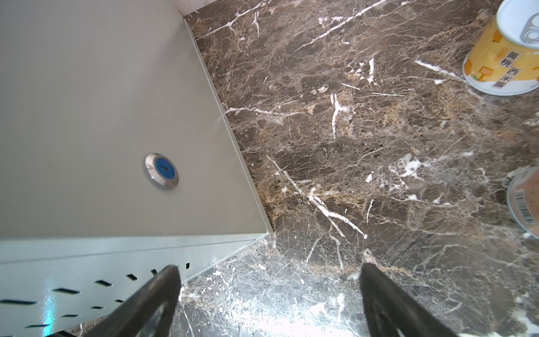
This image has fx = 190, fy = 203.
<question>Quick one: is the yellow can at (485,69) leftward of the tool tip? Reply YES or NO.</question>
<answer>NO</answer>
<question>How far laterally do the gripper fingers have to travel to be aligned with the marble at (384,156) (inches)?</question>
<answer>5.9in to the right</answer>
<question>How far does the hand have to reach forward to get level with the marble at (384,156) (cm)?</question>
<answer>approximately 15.8cm</answer>
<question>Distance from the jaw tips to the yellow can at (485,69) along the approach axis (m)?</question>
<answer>approximately 0.165m</answer>
